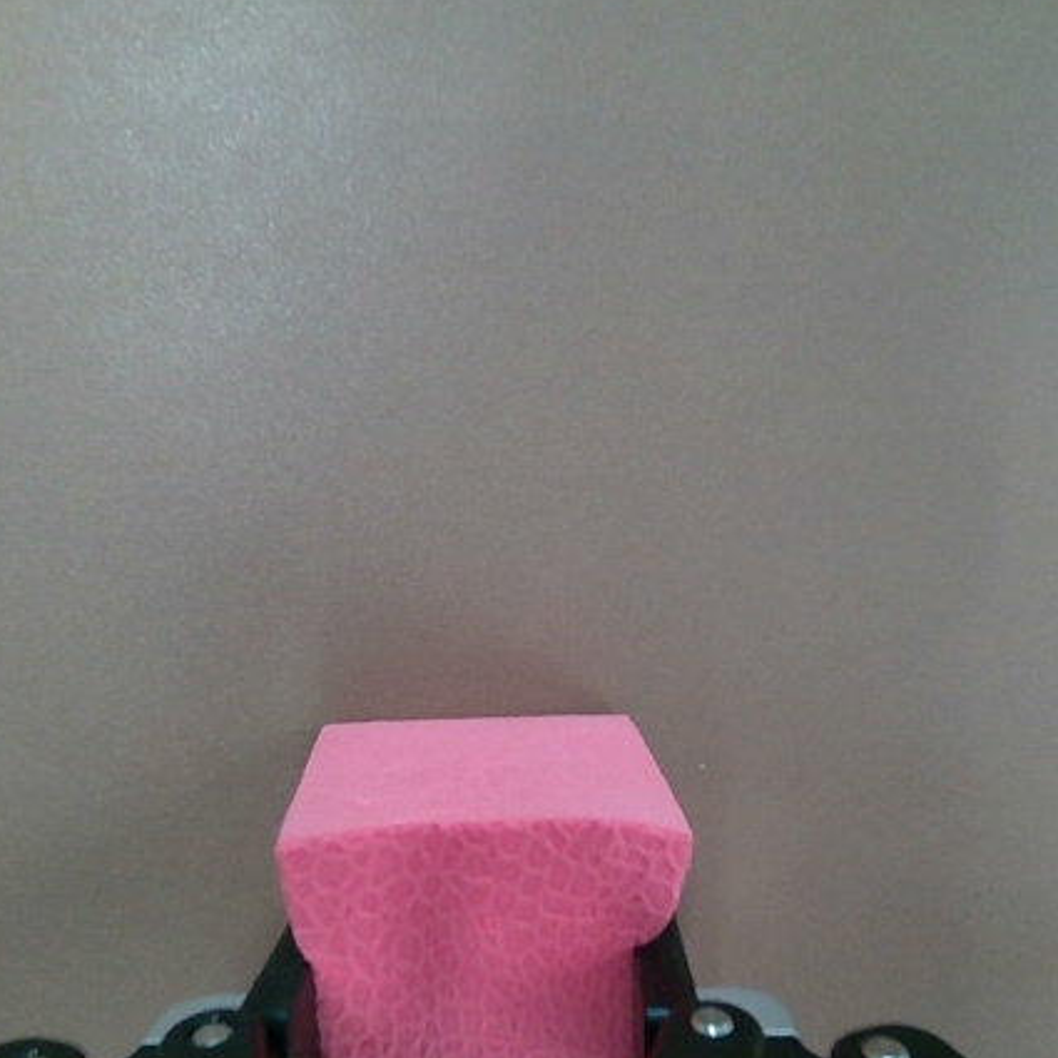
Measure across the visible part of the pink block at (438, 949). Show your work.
Actual span ~ 4.5 cm
Edges: (302, 949), (633, 949)
Span in pixels = 633 - 302 = 331 px
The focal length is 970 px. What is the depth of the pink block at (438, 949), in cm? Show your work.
Distance = focal length * actual span / span in pixels = 970 * 4.5 / 331 = 13.2 cm
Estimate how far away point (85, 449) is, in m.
0.18
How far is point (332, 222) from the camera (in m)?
0.18
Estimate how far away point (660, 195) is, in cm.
18.1
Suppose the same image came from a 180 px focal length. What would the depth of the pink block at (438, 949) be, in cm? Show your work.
Distance = focal length * actual span / span in pixels = 180 * 4.5 / 331 = 2.4 cm
